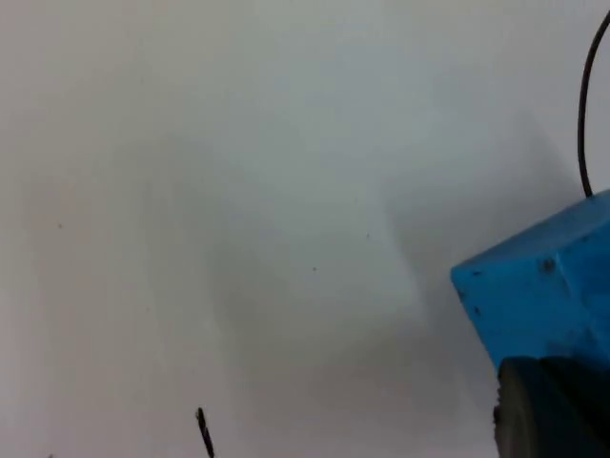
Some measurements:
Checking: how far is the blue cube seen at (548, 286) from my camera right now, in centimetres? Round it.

~11 cm

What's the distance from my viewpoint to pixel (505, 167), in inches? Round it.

~6 in

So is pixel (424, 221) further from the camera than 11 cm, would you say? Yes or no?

Yes

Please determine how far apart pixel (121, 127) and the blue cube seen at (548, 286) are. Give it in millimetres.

~107 mm

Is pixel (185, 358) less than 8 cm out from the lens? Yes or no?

No

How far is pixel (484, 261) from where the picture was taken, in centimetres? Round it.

~14 cm

